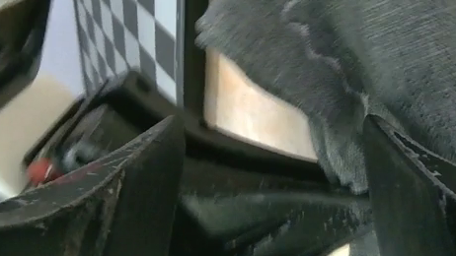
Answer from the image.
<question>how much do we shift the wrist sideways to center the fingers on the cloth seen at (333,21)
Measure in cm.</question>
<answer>right 2cm</answer>
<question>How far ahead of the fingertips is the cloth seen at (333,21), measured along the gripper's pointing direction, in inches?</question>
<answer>~1in</answer>
